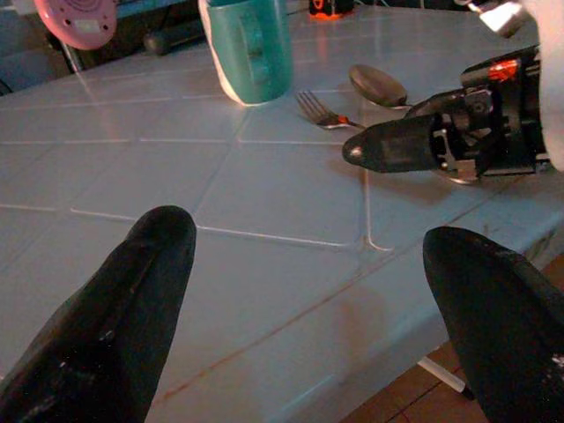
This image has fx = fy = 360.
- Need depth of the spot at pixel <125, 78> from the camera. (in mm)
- 538 millimetres
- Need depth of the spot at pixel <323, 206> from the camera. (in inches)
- 8.2 inches
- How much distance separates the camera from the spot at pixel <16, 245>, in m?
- 0.230 metres
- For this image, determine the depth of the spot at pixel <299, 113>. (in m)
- 0.319 metres
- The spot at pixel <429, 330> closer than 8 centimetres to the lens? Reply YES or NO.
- NO
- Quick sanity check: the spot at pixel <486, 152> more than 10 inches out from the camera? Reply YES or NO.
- NO
